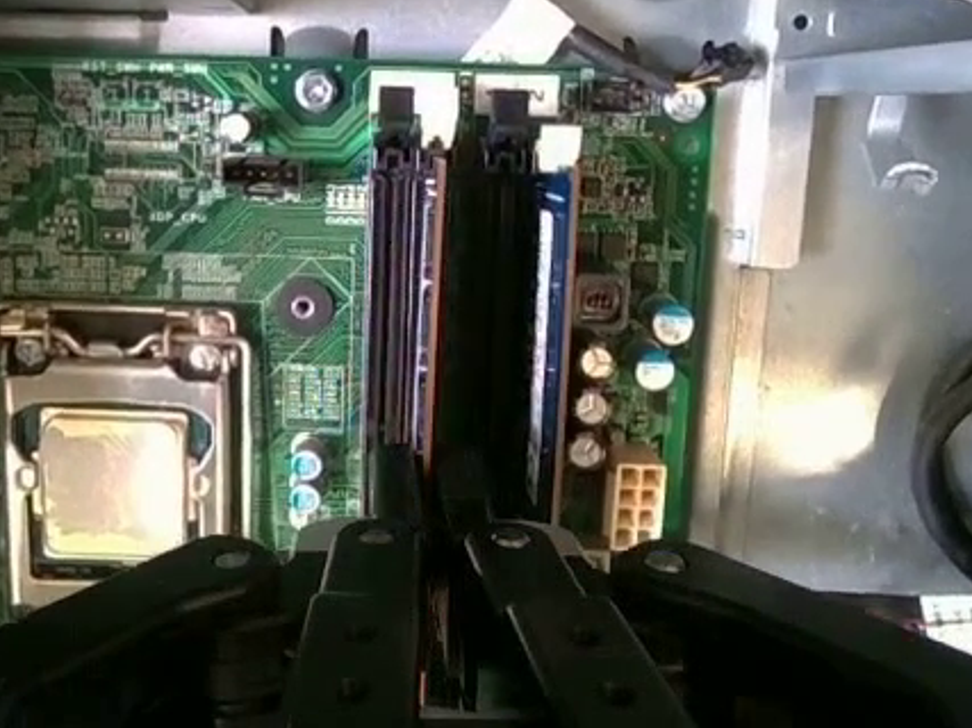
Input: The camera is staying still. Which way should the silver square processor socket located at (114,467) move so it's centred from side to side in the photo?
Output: right
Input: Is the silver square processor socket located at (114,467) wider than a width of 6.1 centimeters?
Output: no
